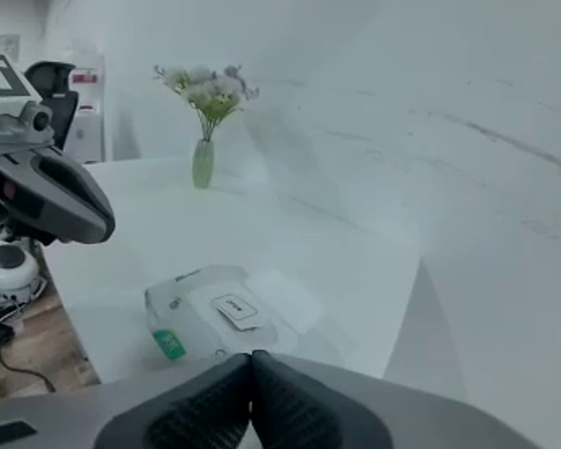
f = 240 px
Report the point-to-point distance between pixel column 30, row 155 and the pack at column 212, row 309. (Unit: inches)
approximately 8.7 in
Report the point-to-point distance between pixel column 288, row 137 and pixel column 69, row 116. (Unit: inches)
approximately 60.0 in
Report the point-to-point distance between pixel column 257, row 54 and pixel column 308, row 272. (Unit: inches)
approximately 28.4 in
